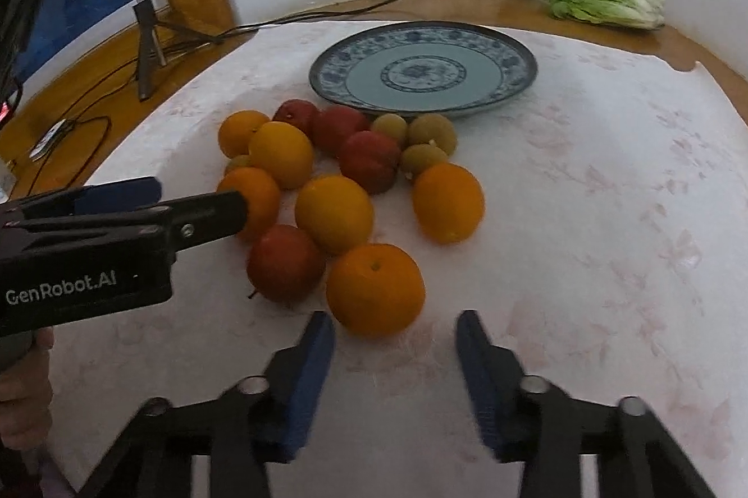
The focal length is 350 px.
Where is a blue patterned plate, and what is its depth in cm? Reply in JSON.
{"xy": [338, 70], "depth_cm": 26.6}
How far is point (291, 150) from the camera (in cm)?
17.2
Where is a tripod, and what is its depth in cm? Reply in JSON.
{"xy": [140, 22], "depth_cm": 32.8}
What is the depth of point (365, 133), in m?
0.17
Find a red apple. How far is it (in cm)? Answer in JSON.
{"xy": [284, 262], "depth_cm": 13.0}
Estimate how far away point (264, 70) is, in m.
0.31
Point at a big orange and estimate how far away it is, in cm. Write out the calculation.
Pixel: (375, 290)
Edge pixels: (353, 248), (398, 334)
Span in pixels = √((398 − 353)² + (334 − 248)²) = 97 px
Physical span ≈ 3.5 cm
Distance = focal length × physical span ÷ span in pixels = 350 × 3.5 ÷ 97 = 12.6 cm
